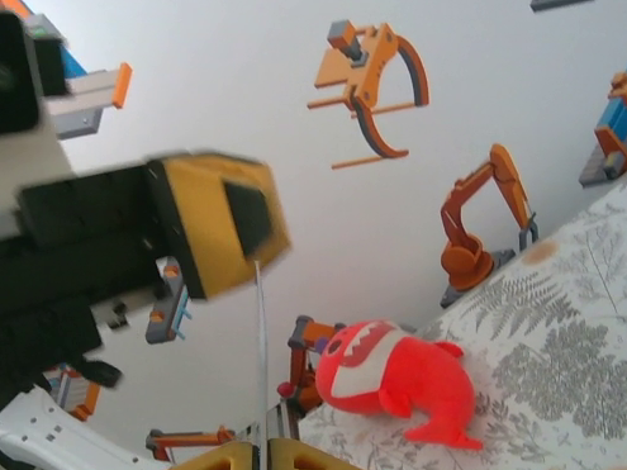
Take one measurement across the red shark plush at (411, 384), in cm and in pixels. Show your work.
Physical span: about 16.9 cm
Opposite edges: (321, 354), (473, 405)
Apparent span = sqrt((473 - 321)^2 + (405 - 354)^2) = 160 px
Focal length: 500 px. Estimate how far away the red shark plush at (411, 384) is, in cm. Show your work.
Depth = focal length * physical span / apparent span = 500 * 16.9 / 160 = 52.8 cm
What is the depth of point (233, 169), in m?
0.183
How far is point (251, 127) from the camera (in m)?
0.640
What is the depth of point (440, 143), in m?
0.655
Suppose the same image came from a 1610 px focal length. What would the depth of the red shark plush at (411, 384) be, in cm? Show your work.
Depth = focal length * physical span / apparent span = 1610 * 16.9 / 160 = 170.1 cm
